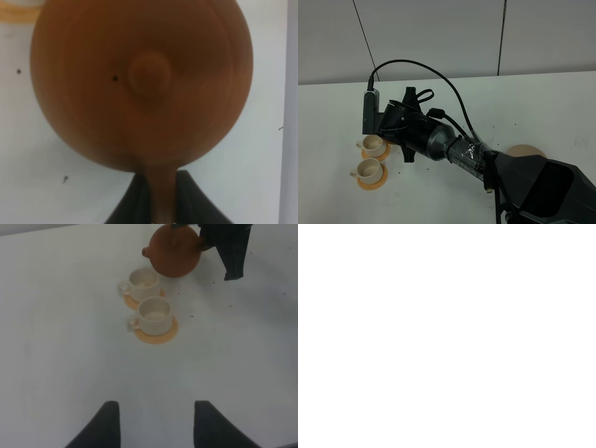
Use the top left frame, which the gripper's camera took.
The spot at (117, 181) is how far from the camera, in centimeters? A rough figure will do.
18
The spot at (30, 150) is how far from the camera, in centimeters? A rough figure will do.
14
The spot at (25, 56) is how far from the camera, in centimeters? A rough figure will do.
14
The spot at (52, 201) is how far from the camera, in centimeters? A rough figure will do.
16
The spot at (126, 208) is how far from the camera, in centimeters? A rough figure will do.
9
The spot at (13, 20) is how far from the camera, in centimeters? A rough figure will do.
13
